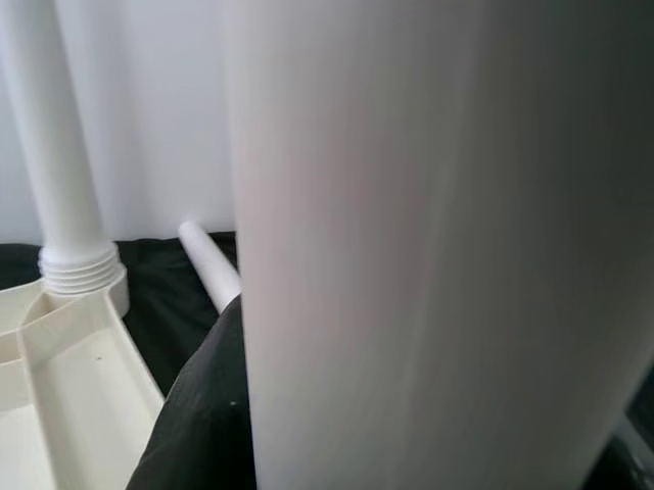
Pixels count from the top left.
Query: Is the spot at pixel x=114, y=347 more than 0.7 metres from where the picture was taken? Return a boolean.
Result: false
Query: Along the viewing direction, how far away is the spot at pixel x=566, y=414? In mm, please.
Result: approximately 61 millimetres
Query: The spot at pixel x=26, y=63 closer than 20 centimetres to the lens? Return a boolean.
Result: false
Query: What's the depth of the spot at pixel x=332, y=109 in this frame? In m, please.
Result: approximately 0.050 metres
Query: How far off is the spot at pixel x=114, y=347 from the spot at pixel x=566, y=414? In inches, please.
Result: approximately 15.9 inches
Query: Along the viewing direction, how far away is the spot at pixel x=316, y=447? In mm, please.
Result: approximately 68 millimetres
